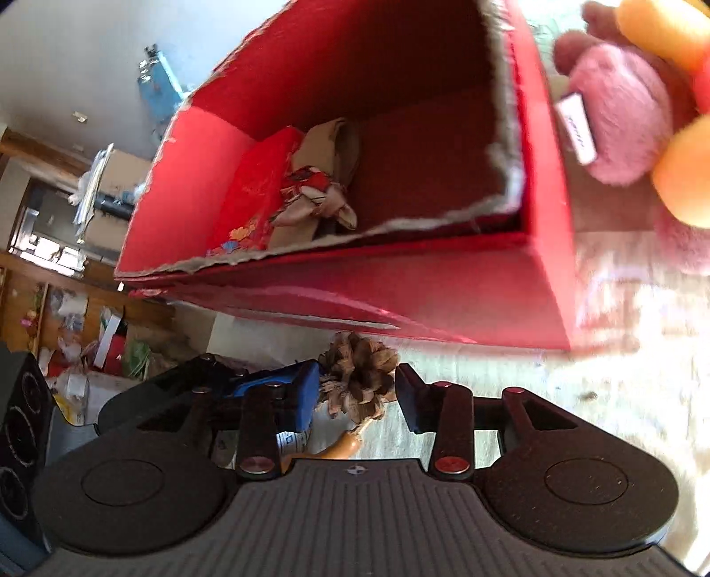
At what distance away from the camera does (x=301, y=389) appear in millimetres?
97

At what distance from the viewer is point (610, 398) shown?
0.120 meters

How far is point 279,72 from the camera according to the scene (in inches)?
9.39

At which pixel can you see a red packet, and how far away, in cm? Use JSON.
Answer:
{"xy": [257, 187], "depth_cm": 29.1}

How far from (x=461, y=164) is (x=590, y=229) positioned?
9.9cm

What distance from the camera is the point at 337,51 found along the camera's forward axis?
8.28 inches

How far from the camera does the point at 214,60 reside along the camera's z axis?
2.297ft

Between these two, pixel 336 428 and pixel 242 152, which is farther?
pixel 242 152

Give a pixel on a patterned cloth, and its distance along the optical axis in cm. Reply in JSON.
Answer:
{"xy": [315, 199], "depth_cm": 23.3}

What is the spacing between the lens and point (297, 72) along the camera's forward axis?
238mm

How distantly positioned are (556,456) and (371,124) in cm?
29.6

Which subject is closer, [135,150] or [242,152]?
[242,152]

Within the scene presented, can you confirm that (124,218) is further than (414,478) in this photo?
Yes

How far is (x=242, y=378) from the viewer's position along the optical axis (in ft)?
0.581

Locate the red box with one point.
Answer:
(443, 292)

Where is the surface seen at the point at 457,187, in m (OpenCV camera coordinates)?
(0.067, -0.067, 0.207)

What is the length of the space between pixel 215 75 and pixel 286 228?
0.169 meters

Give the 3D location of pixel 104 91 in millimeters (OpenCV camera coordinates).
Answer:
(-992, -772, 839)

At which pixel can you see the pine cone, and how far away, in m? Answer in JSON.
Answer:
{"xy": [359, 377], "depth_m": 0.139}

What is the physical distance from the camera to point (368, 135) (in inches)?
10.95

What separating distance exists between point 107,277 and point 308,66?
3.566 m
